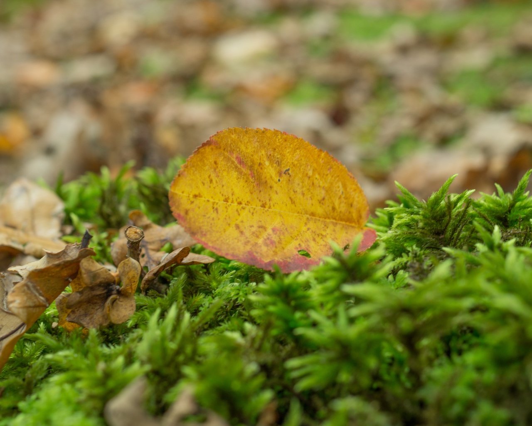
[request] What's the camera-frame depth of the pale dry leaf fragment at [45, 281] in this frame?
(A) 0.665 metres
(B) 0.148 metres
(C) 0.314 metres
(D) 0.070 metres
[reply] B
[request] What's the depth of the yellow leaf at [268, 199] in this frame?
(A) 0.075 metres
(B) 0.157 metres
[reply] B
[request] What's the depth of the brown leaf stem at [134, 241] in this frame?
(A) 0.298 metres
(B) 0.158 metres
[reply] B
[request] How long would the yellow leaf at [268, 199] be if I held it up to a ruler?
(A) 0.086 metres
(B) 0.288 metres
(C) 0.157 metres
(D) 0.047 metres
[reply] D
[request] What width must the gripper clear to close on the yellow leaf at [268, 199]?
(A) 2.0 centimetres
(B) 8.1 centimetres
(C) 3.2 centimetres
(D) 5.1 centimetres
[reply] C
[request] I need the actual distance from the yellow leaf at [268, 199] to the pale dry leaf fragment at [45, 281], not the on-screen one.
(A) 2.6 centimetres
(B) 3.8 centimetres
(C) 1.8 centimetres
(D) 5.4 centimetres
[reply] D
